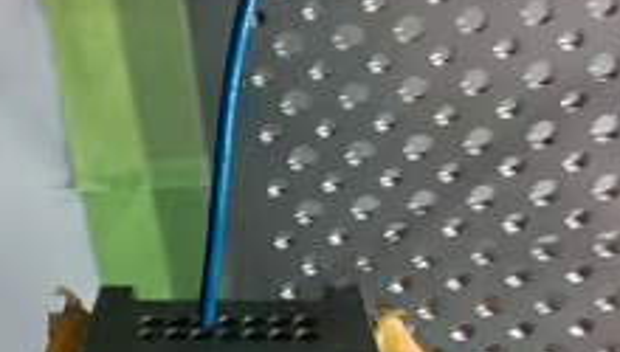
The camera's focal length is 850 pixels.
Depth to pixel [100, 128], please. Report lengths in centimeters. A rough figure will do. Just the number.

31

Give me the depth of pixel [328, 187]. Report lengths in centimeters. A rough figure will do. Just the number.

31

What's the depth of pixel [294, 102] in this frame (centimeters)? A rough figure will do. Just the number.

30

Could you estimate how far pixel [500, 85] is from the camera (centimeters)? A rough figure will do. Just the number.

29

